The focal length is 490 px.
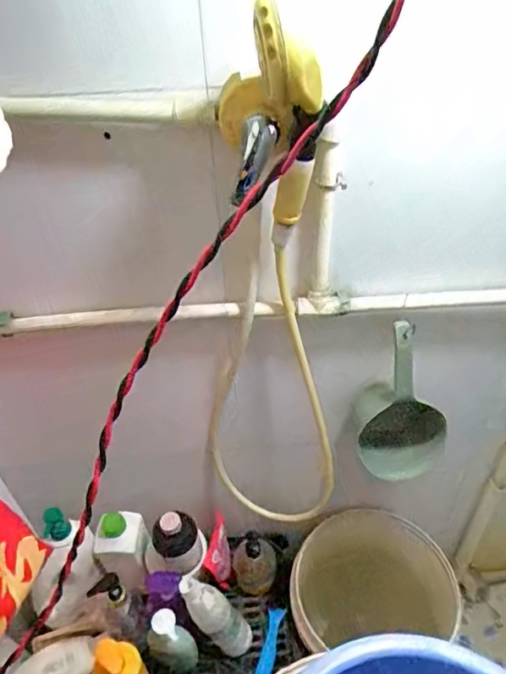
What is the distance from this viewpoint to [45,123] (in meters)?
0.51

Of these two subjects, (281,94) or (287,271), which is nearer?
(281,94)

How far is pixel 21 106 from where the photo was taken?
50.5 cm

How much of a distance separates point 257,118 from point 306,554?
0.87 metres

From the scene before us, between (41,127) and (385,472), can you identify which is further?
(385,472)

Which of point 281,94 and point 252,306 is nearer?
point 281,94

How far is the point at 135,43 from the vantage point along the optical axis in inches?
19.09

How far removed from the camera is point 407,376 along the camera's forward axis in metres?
0.69

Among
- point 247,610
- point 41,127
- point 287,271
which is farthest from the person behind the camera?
point 247,610

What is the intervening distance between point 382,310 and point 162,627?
63.6cm

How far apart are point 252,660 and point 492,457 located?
0.62m

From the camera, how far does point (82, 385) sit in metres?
0.77

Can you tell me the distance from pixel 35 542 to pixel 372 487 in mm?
641

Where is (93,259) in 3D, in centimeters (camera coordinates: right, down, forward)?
(-21.8, -10.6, 67.3)

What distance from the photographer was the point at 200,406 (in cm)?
80.1

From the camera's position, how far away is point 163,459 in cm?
87.2

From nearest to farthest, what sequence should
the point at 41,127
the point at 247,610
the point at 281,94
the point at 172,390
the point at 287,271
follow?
the point at 281,94 → the point at 41,127 → the point at 287,271 → the point at 172,390 → the point at 247,610

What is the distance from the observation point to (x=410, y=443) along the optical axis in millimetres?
764

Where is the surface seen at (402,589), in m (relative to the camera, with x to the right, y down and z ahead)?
(0.322, 0.546, 1.038)

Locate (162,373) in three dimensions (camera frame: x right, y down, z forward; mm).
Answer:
(-134, 54, 728)

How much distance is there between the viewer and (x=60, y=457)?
856 mm

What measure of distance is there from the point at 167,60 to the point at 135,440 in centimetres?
56.8

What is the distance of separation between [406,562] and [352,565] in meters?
0.12
